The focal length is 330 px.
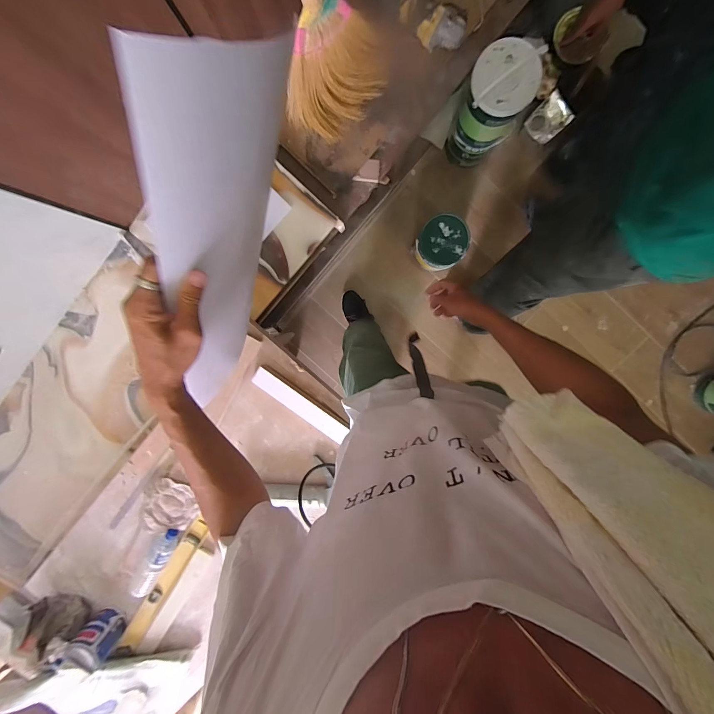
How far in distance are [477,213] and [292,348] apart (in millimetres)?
926

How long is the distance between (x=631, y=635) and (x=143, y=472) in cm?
110.2

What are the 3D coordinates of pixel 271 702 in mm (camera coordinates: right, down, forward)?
(-52, 207, 198)

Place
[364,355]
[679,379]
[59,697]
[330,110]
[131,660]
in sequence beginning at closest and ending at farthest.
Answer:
[364,355]
[330,110]
[131,660]
[59,697]
[679,379]

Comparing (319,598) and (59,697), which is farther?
(59,697)

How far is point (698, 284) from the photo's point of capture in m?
1.25

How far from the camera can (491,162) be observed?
4.290ft

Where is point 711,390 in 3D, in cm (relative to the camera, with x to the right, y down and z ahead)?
(142.6, 13.3, 132.6)

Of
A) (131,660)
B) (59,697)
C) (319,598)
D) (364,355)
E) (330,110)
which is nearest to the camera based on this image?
(319,598)

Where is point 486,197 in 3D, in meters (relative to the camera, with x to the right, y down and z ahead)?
(0.508, -0.630, 1.296)

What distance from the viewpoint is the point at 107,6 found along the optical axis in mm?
573

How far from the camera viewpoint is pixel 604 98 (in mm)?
1080

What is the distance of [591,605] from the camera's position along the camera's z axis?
0.533 feet

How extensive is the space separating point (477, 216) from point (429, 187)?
22.6 centimetres

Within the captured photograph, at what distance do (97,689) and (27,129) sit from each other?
154.5 centimetres

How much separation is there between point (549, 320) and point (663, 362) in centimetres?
50.4

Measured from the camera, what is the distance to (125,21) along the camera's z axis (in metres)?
0.60

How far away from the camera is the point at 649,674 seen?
13.6cm

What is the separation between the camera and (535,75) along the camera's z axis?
2.768 ft

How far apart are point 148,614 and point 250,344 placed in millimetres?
879

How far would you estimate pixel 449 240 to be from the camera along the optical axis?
3.743 feet

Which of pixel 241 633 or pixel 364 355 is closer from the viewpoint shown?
pixel 241 633

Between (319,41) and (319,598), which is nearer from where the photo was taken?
(319,598)
